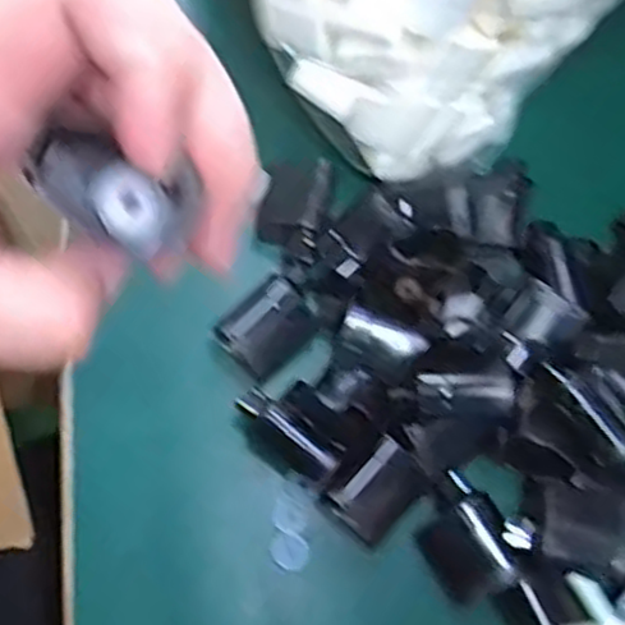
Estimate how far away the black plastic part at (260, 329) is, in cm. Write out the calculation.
Edges: (233, 360), (304, 297)
Physical size ~ 4.9 cm
Size in the image = sqrt((304 - 233)**2 + (360 - 297)**2) = 95 px
Focal length ~ 880 px
Depth = focal length * physical size / size in the image = 880 * 4.9 / 95 = 45.4 cm
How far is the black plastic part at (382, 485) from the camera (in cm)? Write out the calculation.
Edges: (414, 457), (345, 527)
Physical size ~ 4.8 cm
Size in the image = sqrt((414 - 345)**2 + (527 - 457)**2) = 98 px
Depth = focal length * physical size / size in the image = 880 * 4.8 / 98 = 43.1 cm
